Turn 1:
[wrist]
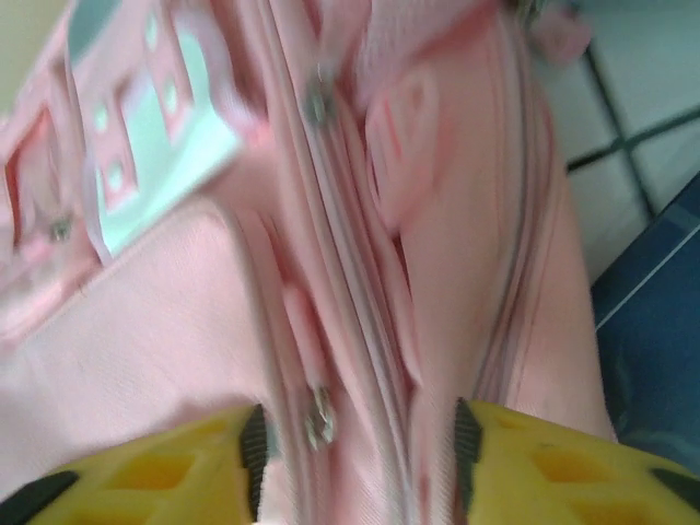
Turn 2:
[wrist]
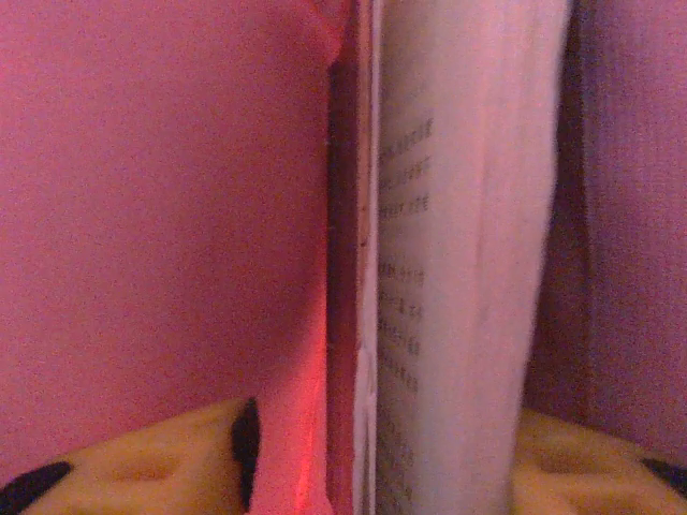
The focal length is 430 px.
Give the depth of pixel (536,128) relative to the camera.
51 millimeters

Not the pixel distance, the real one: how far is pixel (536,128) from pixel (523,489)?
47 millimeters

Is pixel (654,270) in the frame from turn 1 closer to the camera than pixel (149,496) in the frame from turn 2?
No

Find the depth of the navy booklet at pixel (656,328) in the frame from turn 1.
134 millimeters

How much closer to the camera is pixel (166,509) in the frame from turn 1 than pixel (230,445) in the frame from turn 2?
20 millimeters

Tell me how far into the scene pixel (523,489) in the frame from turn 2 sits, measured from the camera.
57 millimeters

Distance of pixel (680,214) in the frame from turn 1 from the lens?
129 millimeters

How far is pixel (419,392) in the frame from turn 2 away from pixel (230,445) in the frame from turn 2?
37 millimeters

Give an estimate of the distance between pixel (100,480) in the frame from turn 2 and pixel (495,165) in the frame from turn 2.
69 millimeters

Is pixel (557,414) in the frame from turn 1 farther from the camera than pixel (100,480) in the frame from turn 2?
Yes

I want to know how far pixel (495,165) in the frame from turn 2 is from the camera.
50 millimeters

